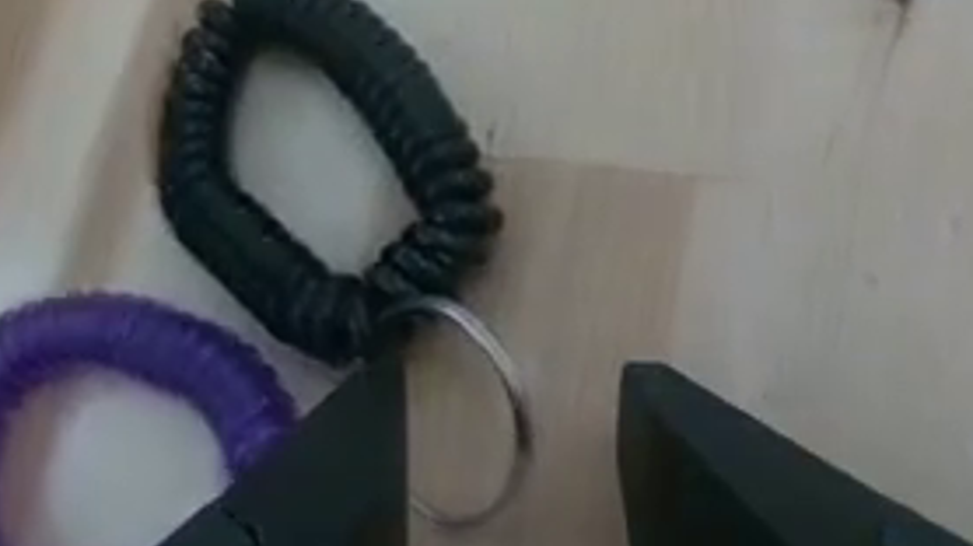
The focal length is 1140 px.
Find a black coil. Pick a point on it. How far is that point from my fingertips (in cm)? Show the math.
Where the fingertips would meet: pixel (518, 403), depth ≈ 10.9 cm
Black coil: pixel (320, 306), depth ≈ 12.9 cm
Ahead = object depth − fingertip depth = 12.9 − 10.9 = 2.0 cm
Right of the fingertips ≈ -2.1 cm
Down from the fingertips ≈ -0.7 cm
Distance = √(ahead² + right² + down²) = √(2.0² + (-2.1)² + (-0.7)²) = 3.0 cm
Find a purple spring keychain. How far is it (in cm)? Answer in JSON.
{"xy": [64, 337], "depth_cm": 14.2}
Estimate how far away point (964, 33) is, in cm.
12.1
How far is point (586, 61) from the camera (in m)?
0.136
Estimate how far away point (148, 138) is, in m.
0.154
